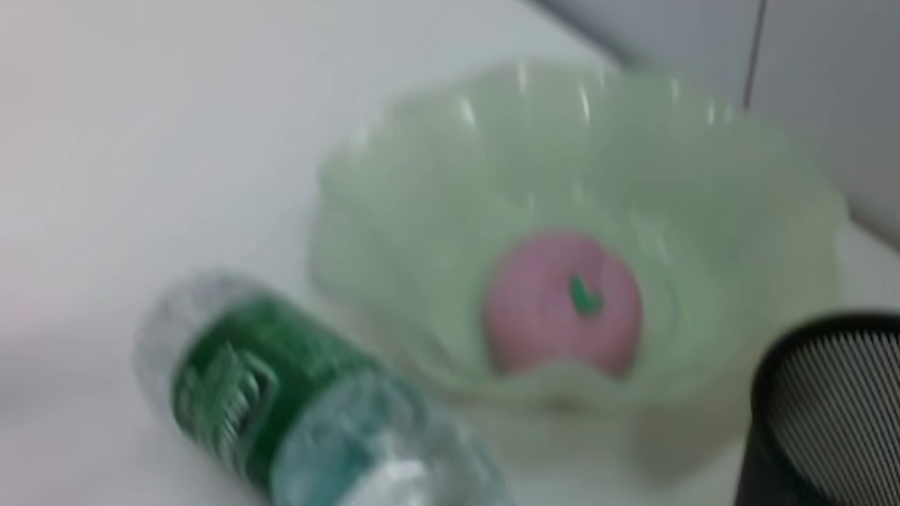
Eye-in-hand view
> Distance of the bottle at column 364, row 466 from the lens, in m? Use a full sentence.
Seen from the camera, the bottle at column 364, row 466 lies at a depth of 0.334 m.
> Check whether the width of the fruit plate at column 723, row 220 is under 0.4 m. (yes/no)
yes
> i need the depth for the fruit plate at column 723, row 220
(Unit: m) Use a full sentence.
The camera's distance to the fruit plate at column 723, row 220 comes out to 0.483 m.
